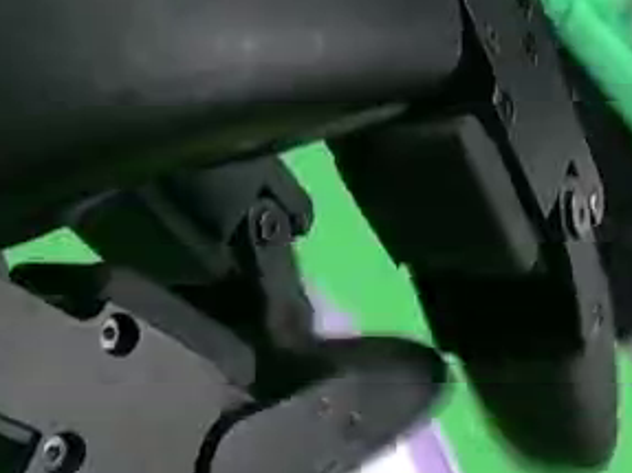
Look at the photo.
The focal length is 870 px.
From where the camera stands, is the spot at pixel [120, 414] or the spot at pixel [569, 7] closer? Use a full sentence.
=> Of the spot at pixel [120, 414] and the spot at pixel [569, 7], the shallower in depth is the spot at pixel [120, 414].
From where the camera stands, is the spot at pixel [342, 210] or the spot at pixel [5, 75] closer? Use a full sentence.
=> Between the spot at pixel [342, 210] and the spot at pixel [5, 75], the one closer to the camera is the spot at pixel [5, 75].
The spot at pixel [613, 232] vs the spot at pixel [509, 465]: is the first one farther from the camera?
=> Yes
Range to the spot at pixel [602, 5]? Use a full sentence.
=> Along the camera's viewing axis, the spot at pixel [602, 5] is 37 in out.
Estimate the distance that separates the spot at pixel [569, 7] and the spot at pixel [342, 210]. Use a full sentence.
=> The Euclidean distance from the spot at pixel [569, 7] to the spot at pixel [342, 210] measures 20 in.
